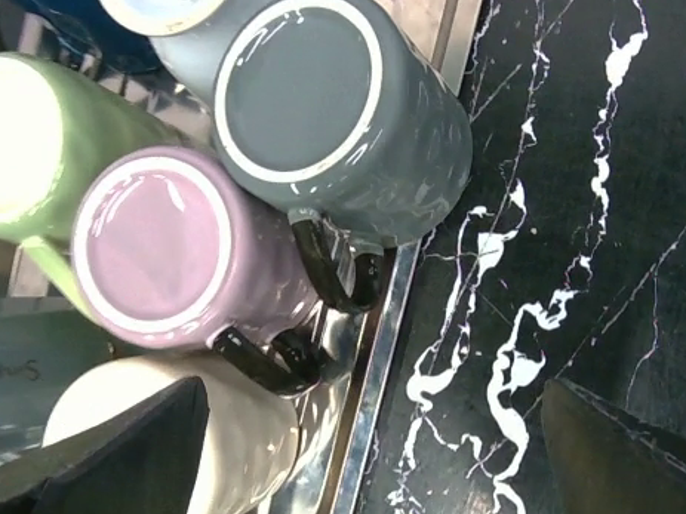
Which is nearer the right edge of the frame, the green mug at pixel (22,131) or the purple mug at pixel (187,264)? The purple mug
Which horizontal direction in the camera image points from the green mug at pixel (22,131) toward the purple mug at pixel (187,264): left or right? Right
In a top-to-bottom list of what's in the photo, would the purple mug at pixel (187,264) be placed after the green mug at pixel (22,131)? Yes
